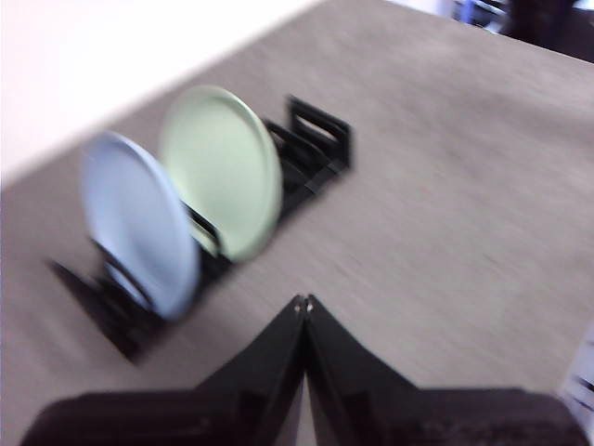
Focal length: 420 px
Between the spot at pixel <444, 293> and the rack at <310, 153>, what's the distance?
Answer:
Approximately 255 millimetres
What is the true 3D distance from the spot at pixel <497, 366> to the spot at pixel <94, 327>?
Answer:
Approximately 459 millimetres
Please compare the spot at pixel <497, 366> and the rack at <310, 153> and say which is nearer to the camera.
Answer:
The spot at pixel <497, 366>
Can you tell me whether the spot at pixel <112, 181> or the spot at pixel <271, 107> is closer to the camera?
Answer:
The spot at pixel <112, 181>
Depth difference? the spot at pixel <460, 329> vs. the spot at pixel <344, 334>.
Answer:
Approximately 364 millimetres
